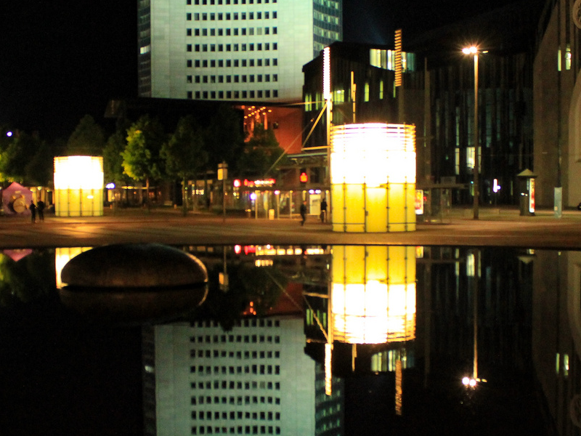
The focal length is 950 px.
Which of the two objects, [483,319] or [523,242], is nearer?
[483,319]

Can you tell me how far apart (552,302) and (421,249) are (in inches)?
541

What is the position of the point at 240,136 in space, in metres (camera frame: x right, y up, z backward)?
(-4.21, 6.72, -79.16)

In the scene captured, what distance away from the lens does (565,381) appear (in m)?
9.29

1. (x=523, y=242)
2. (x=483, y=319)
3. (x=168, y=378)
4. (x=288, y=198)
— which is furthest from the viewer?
(x=288, y=198)

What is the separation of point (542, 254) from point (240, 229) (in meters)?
17.7

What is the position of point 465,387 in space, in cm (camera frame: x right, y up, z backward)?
(168, -164, -920)

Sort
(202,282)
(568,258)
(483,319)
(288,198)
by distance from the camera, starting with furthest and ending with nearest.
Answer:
(288,198), (568,258), (202,282), (483,319)

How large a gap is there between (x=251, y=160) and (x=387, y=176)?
4327 cm

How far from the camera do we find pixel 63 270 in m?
18.2

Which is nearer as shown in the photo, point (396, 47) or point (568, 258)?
point (568, 258)

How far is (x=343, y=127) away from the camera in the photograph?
36461 mm

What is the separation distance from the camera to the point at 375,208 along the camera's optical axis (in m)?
37.1

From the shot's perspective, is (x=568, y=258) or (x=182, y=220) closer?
(x=568, y=258)

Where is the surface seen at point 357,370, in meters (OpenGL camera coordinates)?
(0.70, -1.60, -9.97)

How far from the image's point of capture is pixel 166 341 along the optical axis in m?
11.7

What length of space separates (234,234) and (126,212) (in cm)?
3723

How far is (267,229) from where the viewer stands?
1608 inches

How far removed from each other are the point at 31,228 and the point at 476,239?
2167 cm

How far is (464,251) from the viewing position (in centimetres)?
2880

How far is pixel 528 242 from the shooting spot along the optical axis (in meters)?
31.2

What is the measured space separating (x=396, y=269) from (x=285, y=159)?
3856 cm

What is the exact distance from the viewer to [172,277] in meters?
17.4
